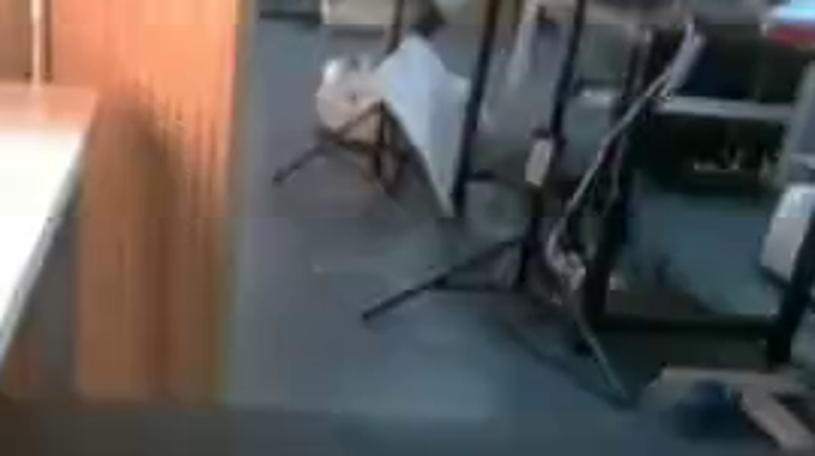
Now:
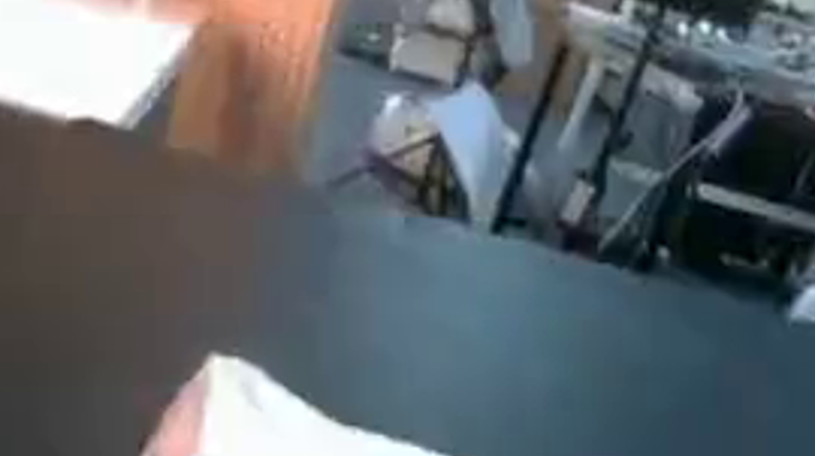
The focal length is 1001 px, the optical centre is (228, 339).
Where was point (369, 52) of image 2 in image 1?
[297, 13]
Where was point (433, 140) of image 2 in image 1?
[379, 108]
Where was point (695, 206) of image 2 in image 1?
[657, 122]
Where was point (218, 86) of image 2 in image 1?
[131, 172]
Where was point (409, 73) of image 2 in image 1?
[342, 29]
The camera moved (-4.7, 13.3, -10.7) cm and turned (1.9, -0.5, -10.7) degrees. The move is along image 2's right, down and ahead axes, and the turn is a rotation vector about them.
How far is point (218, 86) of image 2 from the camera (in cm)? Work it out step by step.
Same point in image 1: (131, 172)
Lens distortion: small
Without the rotation = (131, 172) rotated by (-1.9, 0.5, 10.7) degrees = (170, 192)
Shift in y = 192 − 86 = 106 px
Pixels from centre = 192 − 339 = -147 px
Depth = (focal length × move down − pixels from centre × move ahead) / shift = (1001 × 13.3 − (-147) × (-10.7)) / 106 = (13313.3 − 1572.9) / 106 = 11740.4 / 106 = 110.8 cm
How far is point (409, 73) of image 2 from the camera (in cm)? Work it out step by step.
Same point in image 1: (342, 29)
Lens distortion: small
Without the rotation = (342, 29) rotated by (-1.9, 0.5, 10.7) degrees = (402, 92)
Shift in y = 92 − 73 = 19 px
Pixels from centre = 92 − 339 = -247 px
Depth = (focal length × move down − pixels from centre × move ahead) / shift = (1001 × 13.3 − (-247) × (-10.7)) / 19 = (13313.3 − 2642.9) / 19 = 10670.4 / 19 = 561.6 cm
